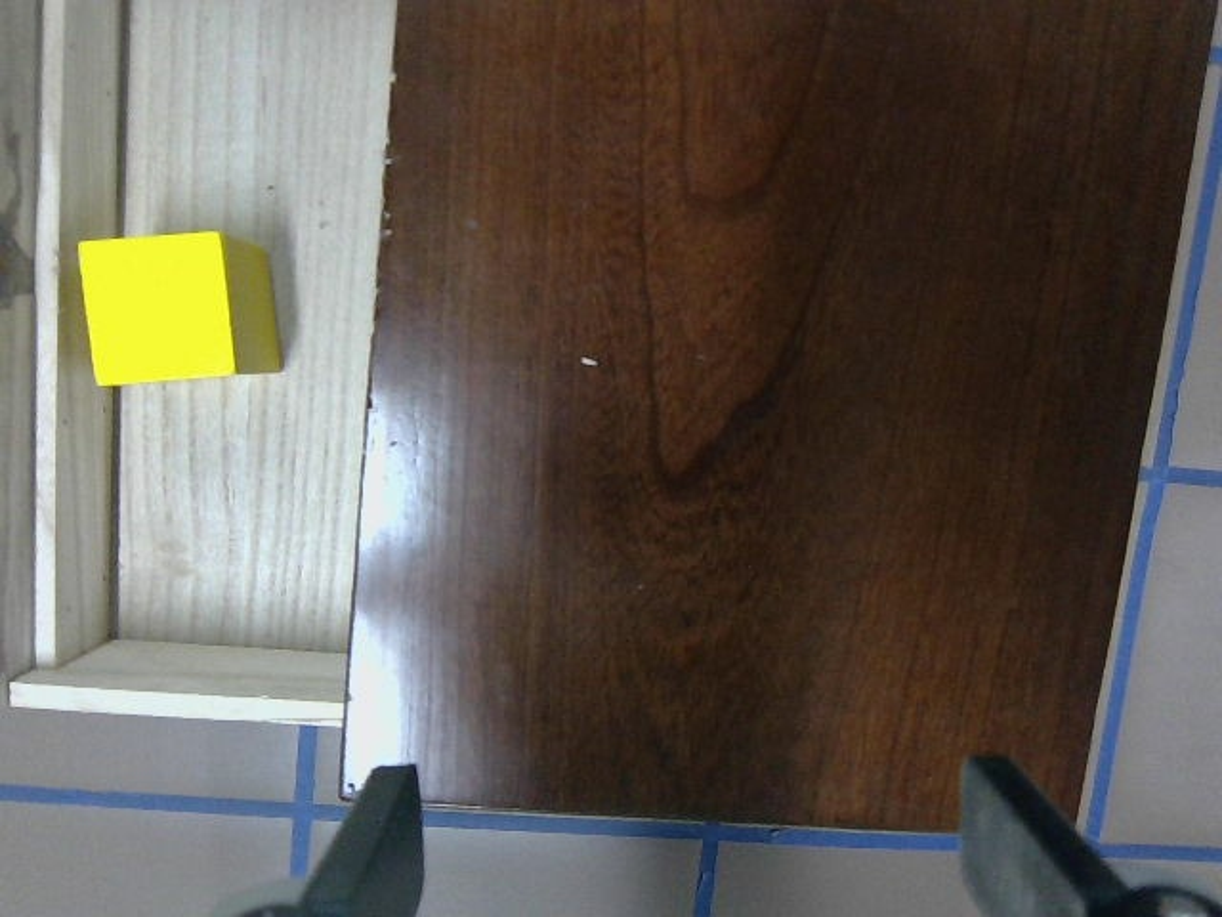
[request] Find the true width of the block. (in cm) No need to be exact. Don't use digits.
[reply] Six centimetres.
[request] how far away is the block from the camera in this shot
(in cm) No need to be exact. Don't use digits.
[reply] Thirty centimetres.
